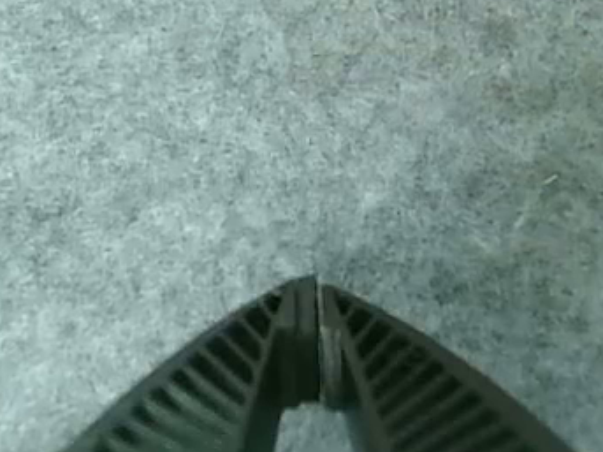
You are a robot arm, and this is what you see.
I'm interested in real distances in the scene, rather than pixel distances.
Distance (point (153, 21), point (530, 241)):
4 inches.
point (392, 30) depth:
7 inches.
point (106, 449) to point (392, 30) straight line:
5 inches.
